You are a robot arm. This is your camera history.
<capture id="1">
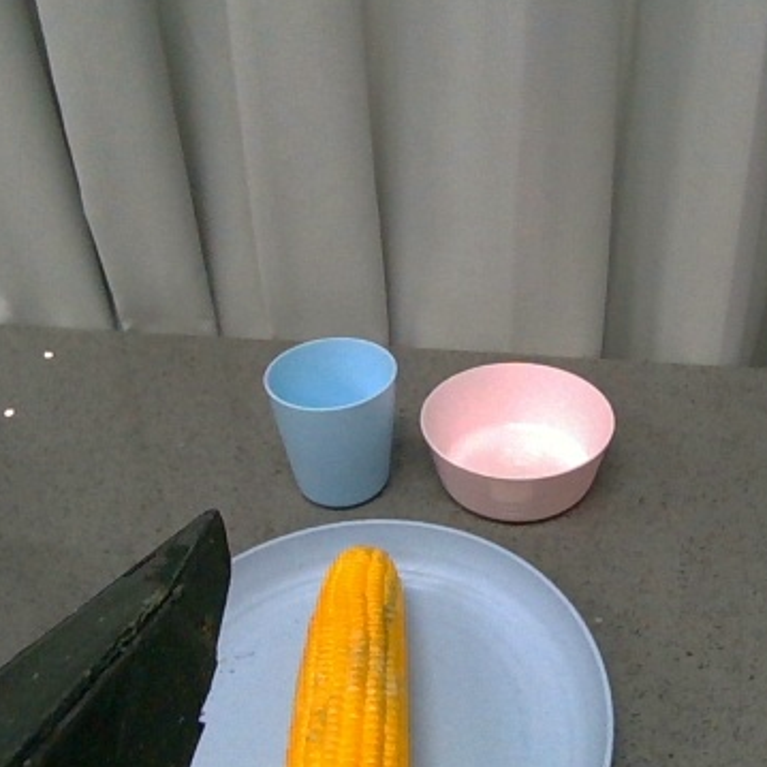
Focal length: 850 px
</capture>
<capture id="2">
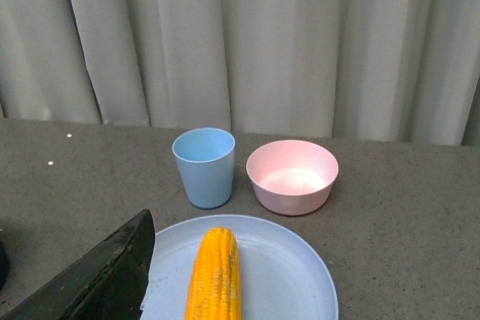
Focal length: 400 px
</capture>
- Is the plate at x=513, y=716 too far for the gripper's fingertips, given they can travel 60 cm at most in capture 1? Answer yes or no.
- no
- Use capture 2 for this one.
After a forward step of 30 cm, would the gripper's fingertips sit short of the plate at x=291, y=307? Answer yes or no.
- no
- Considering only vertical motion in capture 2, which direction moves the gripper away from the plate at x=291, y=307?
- up
